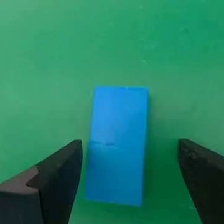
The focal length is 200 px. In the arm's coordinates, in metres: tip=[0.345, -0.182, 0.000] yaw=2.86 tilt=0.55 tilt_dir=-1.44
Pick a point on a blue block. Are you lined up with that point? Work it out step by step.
Blue block: pixel (117, 144)
Going straight down, the gripper lands at: (129, 147)
Offset right in the image ≈ -0.006 m
Offset up in the image ≈ 0.001 m
Image right, in the arm's axes = (cos(yaw), sin(yaw)) = (cos(2.86), sin(2.86)) = (-0.961, 0.278)
Image up, in the arm's axes = (-sin(yaw), cos(yaw)) = (-0.278, -0.961)
Move = offset right × image right + offset up × image up = -0.006 × (-0.961, 0.278) + 0.001 × (-0.278, -0.961) = (0.005, -0.003) m
Goal = tip + move = (0.345, -0.182) + (0.005, -0.003) = (0.350, -0.185) m
Length of the move = √(0.005² + (-0.003)²) = 0.006 m
Lined up (within 0.02 m)? 0.006 < 0.02, so yes
